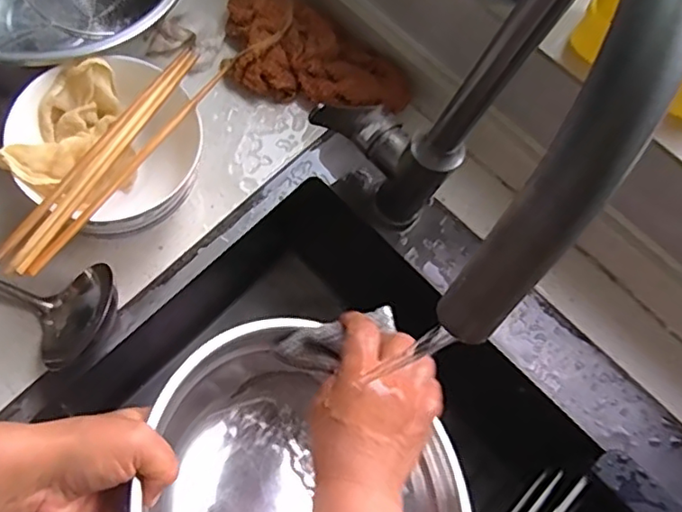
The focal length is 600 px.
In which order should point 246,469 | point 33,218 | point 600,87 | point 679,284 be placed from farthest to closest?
1. point 679,284
2. point 246,469
3. point 33,218
4. point 600,87

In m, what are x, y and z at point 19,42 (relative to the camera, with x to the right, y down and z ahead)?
(-0.280, -0.185, 0.464)

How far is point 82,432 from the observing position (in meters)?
0.348

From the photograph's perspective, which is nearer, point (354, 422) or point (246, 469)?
point (354, 422)

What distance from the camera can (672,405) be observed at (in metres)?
0.609

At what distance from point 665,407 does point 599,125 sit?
0.493 m

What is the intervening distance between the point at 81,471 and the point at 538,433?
63.9cm

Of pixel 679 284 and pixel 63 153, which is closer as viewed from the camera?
pixel 63 153

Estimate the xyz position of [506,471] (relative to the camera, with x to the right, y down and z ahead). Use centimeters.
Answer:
(19.7, 27.2, 85.1)

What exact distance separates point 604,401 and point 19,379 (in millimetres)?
512

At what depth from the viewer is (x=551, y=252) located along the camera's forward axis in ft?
0.703

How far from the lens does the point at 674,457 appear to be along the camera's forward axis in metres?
0.599

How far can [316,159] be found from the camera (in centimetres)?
60.7

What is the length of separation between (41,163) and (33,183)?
17mm

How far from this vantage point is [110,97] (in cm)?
48.2

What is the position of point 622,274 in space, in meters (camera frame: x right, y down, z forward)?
(0.250, 0.013, 0.627)

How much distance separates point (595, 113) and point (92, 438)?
311mm

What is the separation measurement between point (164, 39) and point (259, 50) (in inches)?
4.01

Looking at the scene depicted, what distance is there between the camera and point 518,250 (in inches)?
8.67

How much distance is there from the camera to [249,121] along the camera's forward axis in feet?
1.980

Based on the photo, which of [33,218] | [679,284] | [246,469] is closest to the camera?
[33,218]

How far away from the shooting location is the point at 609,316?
0.619m
